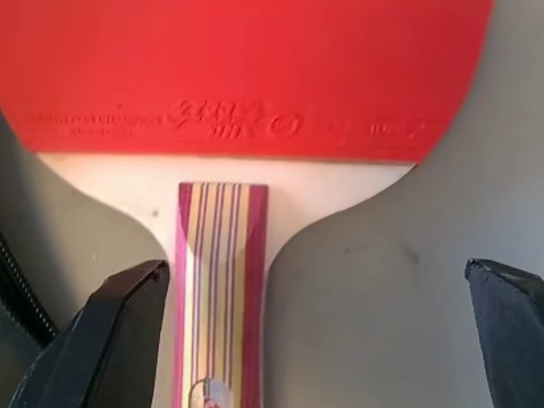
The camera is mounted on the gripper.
| the surface at (x=225, y=52) depth (cm) | 14.6 |
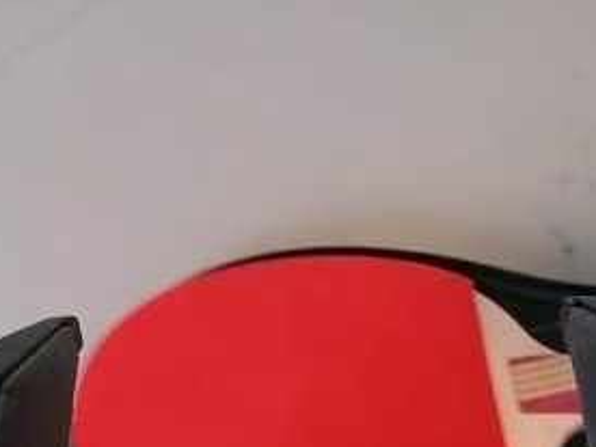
| the surface at (x=534, y=102) depth (cm) | 46.0 |
